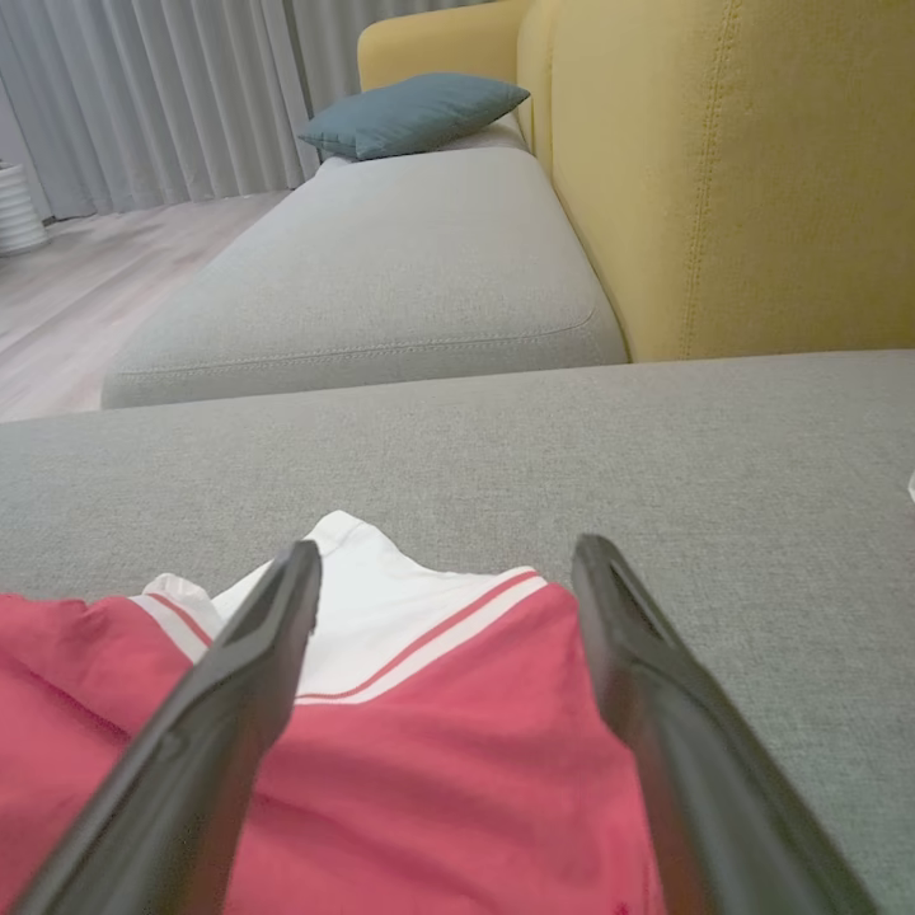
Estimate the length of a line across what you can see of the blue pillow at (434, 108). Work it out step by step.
True size ≈ 53.5 cm
Edges: (315, 146), (511, 85)
Size in pixels = √((511 − 315)² + (146 − 85)²) = 205 px
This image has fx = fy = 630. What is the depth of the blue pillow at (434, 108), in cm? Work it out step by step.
Distance from the camera = focal length × true size / size in pixels = 630 × 53.5 / 205 = 164.4 cm
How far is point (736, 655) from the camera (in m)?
0.221
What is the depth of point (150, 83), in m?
3.291
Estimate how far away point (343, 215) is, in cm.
97.1
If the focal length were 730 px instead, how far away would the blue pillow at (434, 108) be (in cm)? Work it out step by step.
Distance from the camera = focal length × true size / size in pixels = 730 × 53.5 / 205 = 190.5 cm
